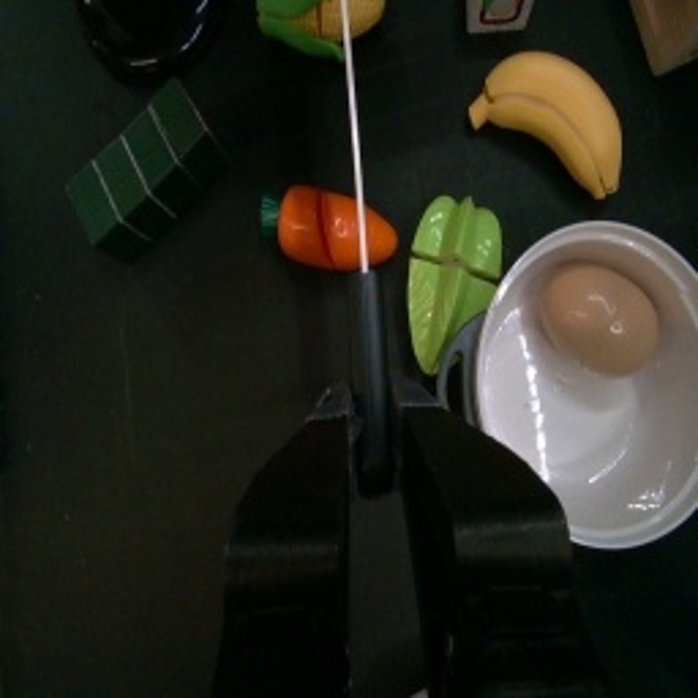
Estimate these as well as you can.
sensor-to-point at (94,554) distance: 274 mm
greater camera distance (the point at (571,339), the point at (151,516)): the point at (151,516)
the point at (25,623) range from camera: 274 mm
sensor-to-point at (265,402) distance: 271 mm
